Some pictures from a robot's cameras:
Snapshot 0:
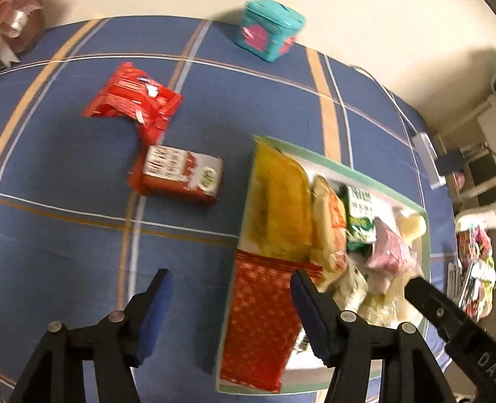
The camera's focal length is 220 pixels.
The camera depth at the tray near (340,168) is 235 mm.
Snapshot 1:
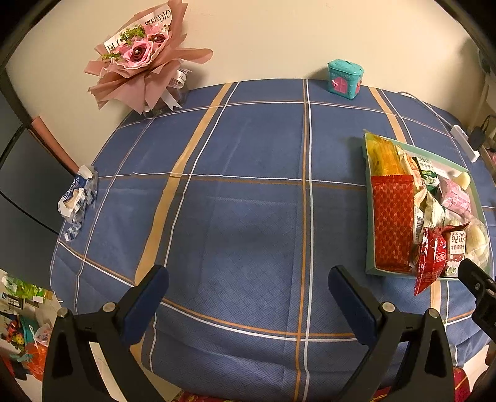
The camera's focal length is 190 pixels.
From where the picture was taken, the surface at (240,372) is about 165 mm away.
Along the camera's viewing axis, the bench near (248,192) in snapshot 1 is 285 mm out.
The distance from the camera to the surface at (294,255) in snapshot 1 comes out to 227 mm.
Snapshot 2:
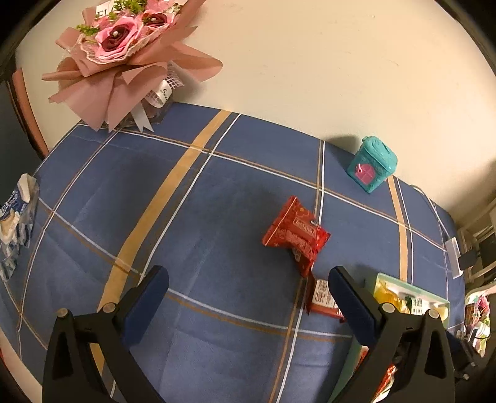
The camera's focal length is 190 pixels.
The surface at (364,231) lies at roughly 284 mm from the camera.
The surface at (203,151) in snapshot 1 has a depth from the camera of 349 mm.
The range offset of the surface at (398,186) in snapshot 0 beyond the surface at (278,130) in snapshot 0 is 50 mm.
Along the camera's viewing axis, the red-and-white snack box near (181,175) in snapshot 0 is 180 mm out.
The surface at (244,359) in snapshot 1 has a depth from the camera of 175 mm.
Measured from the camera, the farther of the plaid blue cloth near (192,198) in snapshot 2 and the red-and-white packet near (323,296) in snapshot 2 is the plaid blue cloth.
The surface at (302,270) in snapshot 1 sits 216 mm from the camera.
